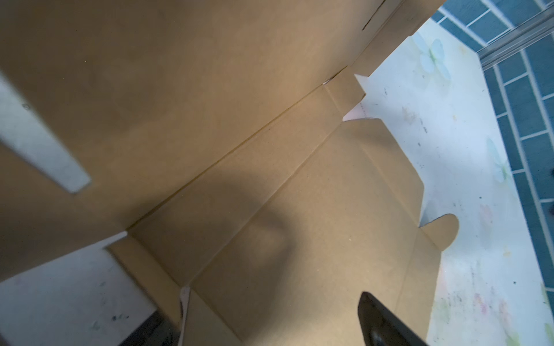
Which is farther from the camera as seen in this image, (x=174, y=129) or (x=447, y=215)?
(x=447, y=215)

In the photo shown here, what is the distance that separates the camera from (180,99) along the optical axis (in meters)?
0.068

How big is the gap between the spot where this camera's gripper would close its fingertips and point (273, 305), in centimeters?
4.4

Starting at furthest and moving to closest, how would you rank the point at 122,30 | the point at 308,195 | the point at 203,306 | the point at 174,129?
the point at 308,195 → the point at 203,306 → the point at 174,129 → the point at 122,30

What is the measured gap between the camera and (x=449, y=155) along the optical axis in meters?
0.286

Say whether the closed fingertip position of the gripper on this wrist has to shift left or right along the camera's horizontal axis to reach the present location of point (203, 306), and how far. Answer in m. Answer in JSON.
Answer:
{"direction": "left", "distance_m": 0.038}

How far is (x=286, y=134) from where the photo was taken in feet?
0.536

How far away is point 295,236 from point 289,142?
7.1 centimetres

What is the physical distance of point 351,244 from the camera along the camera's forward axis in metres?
0.170

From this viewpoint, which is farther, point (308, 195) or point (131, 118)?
point (308, 195)

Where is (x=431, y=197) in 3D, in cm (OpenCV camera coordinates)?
(20.3, 1.0, 24.3)

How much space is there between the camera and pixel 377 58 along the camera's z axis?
21.9 centimetres

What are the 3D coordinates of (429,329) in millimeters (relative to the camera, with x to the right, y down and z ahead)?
(161, 132, 195)

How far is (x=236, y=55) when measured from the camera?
7.1 cm

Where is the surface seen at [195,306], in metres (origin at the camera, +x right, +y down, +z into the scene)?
(-0.043, 0.063, 0.113)

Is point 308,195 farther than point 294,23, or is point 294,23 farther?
point 308,195

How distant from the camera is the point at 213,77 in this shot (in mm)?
72

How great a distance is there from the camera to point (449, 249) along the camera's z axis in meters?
0.236

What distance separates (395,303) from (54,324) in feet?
0.782

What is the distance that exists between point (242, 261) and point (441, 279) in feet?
0.774

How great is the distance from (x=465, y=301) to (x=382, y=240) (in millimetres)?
151

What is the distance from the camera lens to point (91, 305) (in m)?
0.096

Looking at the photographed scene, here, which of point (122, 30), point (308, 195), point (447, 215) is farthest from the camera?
point (447, 215)

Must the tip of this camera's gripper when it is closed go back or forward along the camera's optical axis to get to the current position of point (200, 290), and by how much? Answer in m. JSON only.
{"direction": "forward", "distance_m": 0.022}

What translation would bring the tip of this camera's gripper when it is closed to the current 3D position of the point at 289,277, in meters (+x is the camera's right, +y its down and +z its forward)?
(0.015, 0.008, 0.046)

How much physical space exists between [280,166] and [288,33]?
85 mm

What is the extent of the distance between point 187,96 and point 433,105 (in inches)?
14.56
